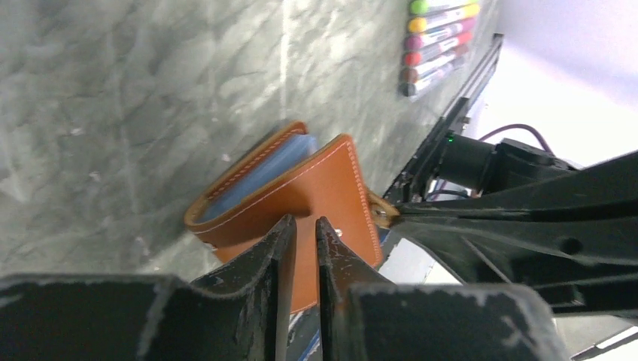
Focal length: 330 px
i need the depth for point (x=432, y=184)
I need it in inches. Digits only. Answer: 18
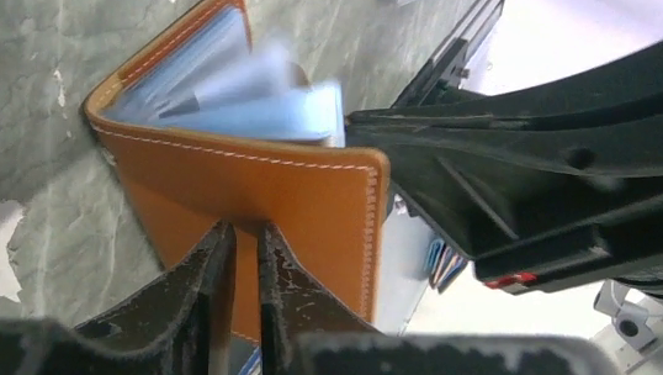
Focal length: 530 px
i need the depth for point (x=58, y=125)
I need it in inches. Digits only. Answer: 5
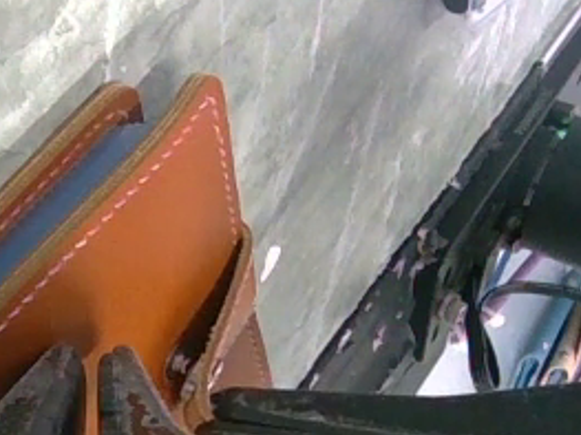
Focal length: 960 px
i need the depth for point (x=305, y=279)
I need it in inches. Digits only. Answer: 11
